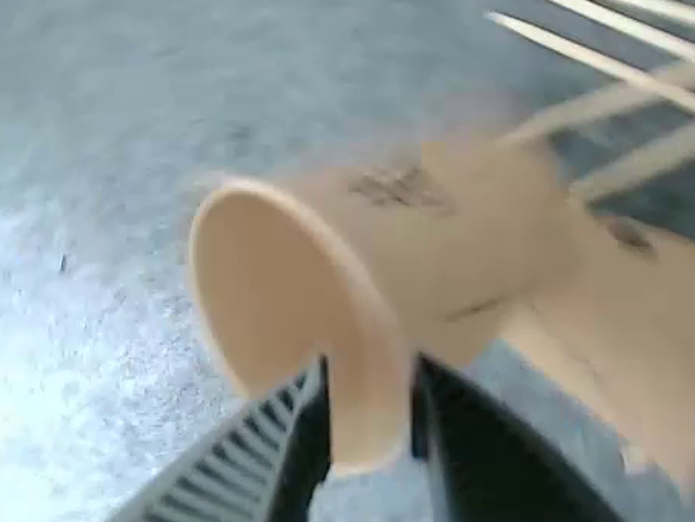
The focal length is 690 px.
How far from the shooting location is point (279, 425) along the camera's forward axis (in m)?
0.107

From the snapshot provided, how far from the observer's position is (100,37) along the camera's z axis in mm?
392

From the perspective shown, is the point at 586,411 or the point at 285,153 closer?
the point at 586,411

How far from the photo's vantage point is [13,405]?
38.6 cm

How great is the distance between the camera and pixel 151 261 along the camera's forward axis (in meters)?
0.353

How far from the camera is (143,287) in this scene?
0.352 meters

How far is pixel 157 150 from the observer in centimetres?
36.3

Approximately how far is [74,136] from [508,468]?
361 millimetres

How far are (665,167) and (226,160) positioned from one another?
0.197m

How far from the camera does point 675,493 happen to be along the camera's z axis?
0.232 meters

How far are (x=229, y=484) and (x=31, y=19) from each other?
0.414m

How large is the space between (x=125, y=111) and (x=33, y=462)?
18.9cm

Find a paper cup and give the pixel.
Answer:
[412,250]

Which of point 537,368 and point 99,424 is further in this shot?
point 99,424

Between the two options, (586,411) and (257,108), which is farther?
(257,108)

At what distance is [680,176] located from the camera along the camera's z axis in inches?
9.68

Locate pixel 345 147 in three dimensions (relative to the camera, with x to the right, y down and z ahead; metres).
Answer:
(-0.001, -0.050, 0.309)

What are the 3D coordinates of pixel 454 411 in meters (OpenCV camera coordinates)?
(0.017, 0.024, 0.109)
